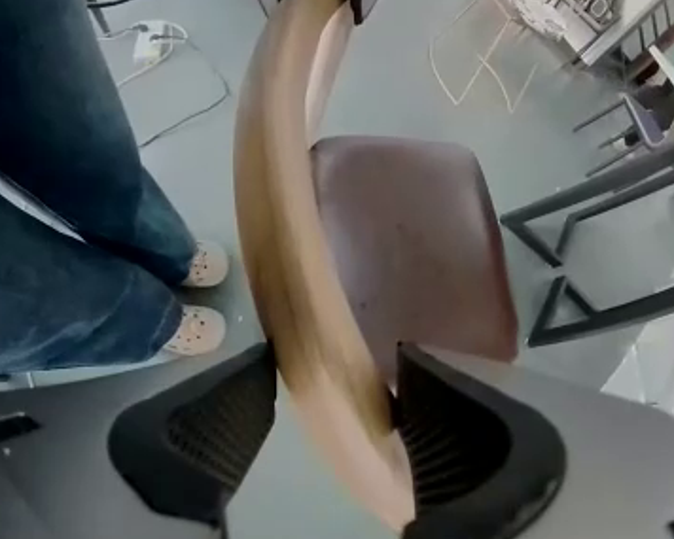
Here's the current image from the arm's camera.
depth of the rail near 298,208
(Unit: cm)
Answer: 9.8 centimeters
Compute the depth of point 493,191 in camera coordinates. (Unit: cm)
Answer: 100.1 centimeters
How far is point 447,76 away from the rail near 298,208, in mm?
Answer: 1393 millimeters
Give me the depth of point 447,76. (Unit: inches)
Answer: 41.7 inches
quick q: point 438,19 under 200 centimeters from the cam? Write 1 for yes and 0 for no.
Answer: 1
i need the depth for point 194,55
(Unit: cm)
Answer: 75.2 centimeters
